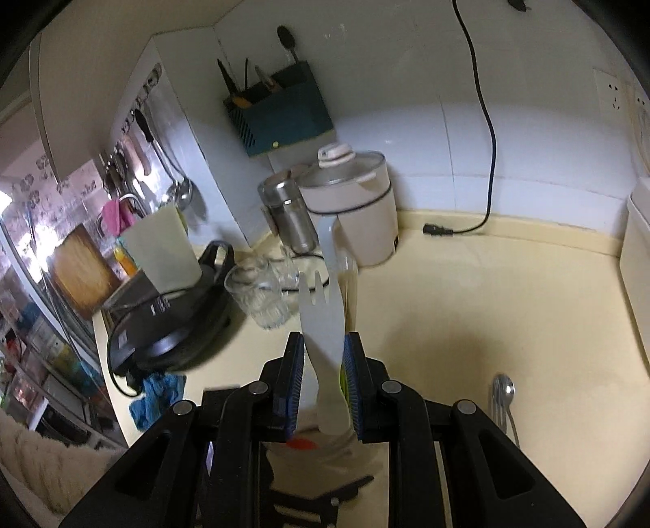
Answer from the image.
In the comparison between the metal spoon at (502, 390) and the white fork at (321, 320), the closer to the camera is the white fork.
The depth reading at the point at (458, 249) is 42.3 centimetres.
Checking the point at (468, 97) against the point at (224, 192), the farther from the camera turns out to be the point at (224, 192).
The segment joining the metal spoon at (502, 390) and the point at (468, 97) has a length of 43.5 centimetres.
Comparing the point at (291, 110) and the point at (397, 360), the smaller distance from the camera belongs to the point at (397, 360).
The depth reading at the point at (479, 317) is 30.2 centimetres.
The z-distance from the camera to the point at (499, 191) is 36.4 centimetres.
